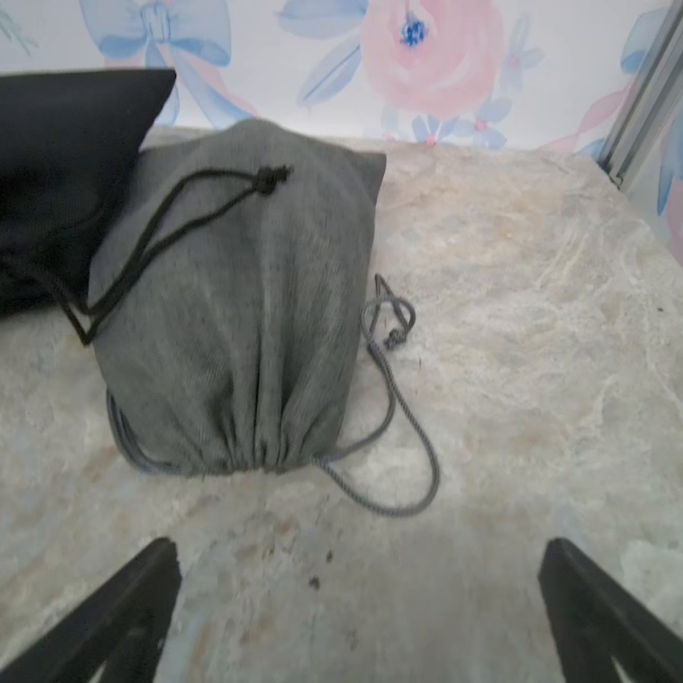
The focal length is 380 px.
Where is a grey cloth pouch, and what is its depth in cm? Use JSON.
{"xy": [227, 335], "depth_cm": 15.9}
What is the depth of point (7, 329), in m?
0.23
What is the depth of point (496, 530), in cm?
17.9
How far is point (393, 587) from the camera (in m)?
0.16
